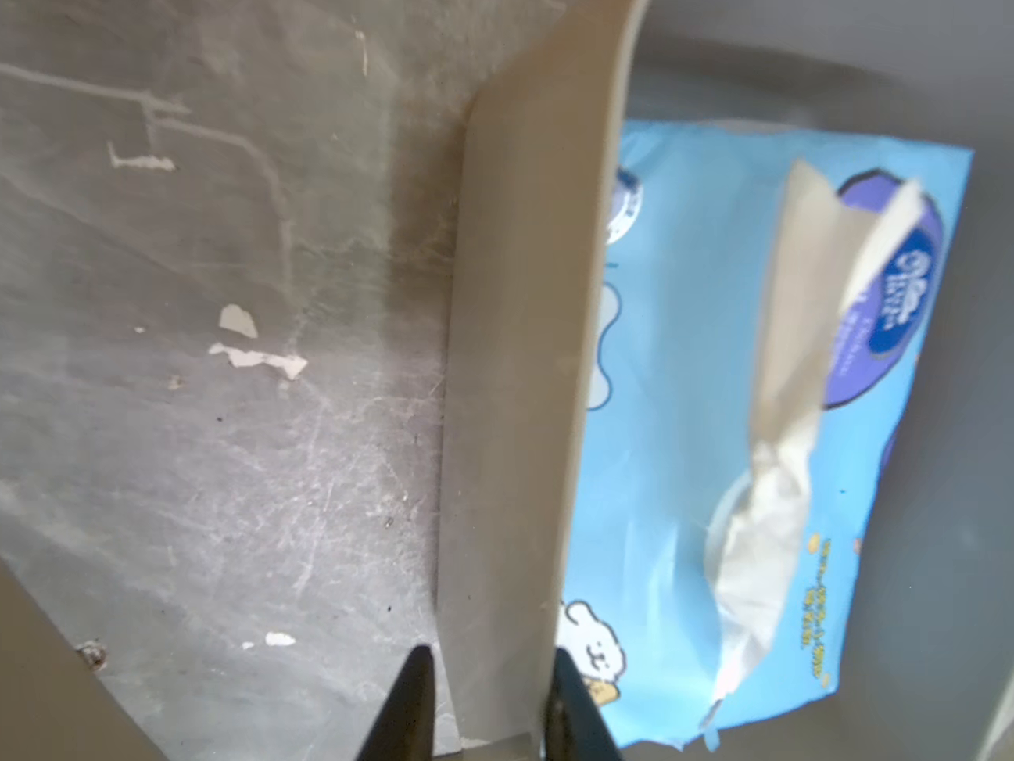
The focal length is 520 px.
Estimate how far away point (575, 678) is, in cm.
8.3
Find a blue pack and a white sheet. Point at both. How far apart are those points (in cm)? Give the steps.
Blue pack: pixel (703, 429), depth ~ 9.8 cm
White sheet: pixel (782, 413), depth ~ 9.8 cm
Difference across the image ~ 1.5 cm
Depth difference = 9.8 - 9.8 = 0.0 cm
Straight-line distance = sqrt(difference across the image**2 + depth difference**2) = sqrt(1.5**2 + 0.0**2) = 1.5 cm
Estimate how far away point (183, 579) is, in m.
0.151
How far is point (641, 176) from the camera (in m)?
0.089
